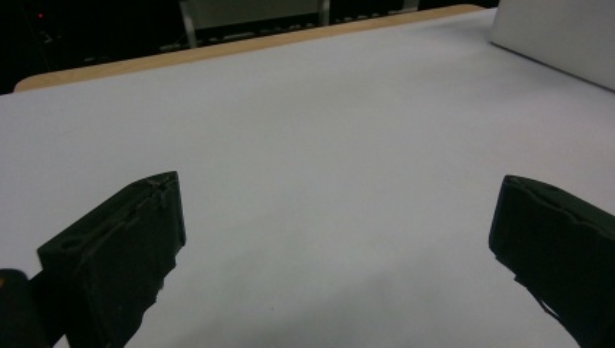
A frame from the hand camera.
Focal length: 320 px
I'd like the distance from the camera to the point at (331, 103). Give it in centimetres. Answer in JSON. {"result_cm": 31.2}
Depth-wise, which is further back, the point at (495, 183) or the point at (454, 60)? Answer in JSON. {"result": "point at (454, 60)"}
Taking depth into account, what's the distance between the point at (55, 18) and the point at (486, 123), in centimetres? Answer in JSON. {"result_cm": 200.8}
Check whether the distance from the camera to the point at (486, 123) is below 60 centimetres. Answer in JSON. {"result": true}
